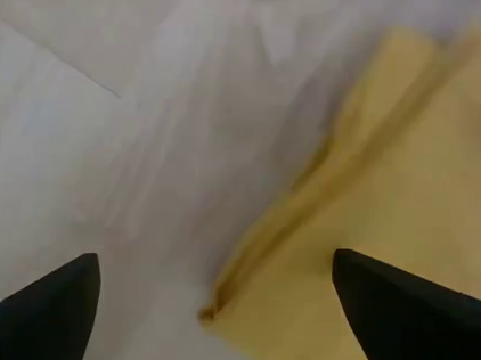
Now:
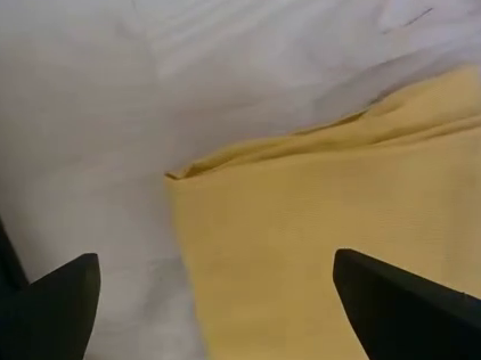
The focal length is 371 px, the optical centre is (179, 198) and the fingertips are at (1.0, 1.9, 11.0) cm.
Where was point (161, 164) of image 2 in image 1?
[189, 308]
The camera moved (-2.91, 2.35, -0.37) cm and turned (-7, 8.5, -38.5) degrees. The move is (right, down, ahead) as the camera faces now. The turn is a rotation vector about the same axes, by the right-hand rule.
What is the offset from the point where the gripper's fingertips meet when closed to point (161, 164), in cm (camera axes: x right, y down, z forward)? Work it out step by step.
In image 1: (189, 308)
Lens distortion: small
With the camera's turn undone = (189, 308) rotated by (7, -8.5, 38.5) degrees = (82, 230)
Shift in x = 82 - 161 = -79 px
Pixels from centre = 82 - 179 = -97 px
Depth = (focal length · move right - pixels from centre · move ahead) / shift = (371 · (-2.91) - (-97) · (-0.37)) / (-79) = (-1079.61 - 35.89) / (-79) = -1115.5 / (-79) = 14.1 cm
Right of the camera = (x - centre x) · depth / focal length = (161 - 179) · 14.1 / 371 = -0.7 cm
Down from the camera = (y - centre y) · depth / focal length = (164 - 198) · 14.1 / 371 = -1.3 cm
Offset = (right, down, depth) - fingertips = (-0.7, -1.3, 14.1) - (1.0, 1.9, 11.0) = (-1.7, -3.2, 3.1) cm
Would the fingertips close on that exact spot? no
